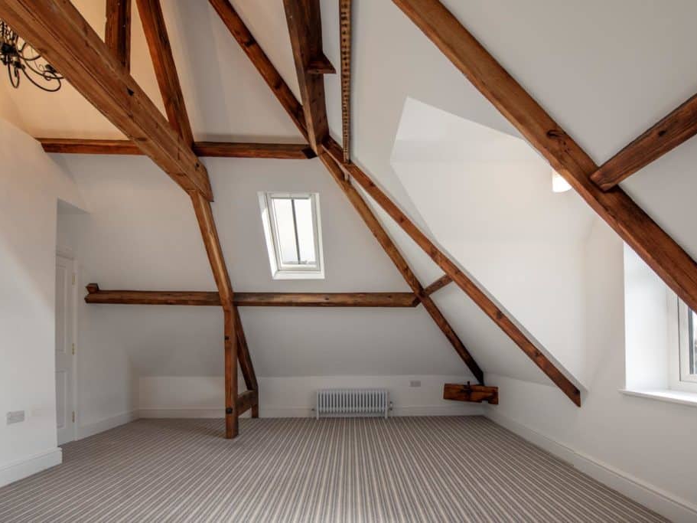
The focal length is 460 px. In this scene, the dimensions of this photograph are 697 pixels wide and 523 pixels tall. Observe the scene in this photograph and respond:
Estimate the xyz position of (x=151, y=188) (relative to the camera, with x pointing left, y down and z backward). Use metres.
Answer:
(2.00, -0.74, -4.76)

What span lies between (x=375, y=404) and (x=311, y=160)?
3.47 meters

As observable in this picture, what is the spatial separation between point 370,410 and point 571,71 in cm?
547

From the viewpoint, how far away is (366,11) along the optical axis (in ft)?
6.36

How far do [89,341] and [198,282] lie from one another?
1.41 m

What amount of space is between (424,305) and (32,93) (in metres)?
4.45

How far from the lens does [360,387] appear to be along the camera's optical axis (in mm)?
6404

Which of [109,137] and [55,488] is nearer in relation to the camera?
[55,488]

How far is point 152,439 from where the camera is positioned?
5.18m

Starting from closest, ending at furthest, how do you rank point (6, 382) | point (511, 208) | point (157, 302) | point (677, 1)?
point (677, 1) < point (511, 208) < point (6, 382) < point (157, 302)

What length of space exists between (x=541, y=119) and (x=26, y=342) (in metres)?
4.30

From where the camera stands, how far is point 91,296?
214 inches

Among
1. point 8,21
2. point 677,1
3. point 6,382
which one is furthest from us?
point 6,382

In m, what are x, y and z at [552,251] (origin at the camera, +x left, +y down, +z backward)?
(-1.59, -0.08, -3.51)

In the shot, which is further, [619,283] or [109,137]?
[109,137]

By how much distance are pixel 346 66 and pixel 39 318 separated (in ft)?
11.6

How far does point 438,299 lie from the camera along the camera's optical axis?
521 cm

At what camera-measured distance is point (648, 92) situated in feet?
4.16

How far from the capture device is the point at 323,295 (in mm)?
5449

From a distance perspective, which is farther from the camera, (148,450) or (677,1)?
(148,450)

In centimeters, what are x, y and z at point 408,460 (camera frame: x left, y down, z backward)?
(-55, 182, -419)

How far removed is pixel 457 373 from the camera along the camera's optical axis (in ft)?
20.9

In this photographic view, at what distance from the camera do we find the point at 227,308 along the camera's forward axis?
5334 mm
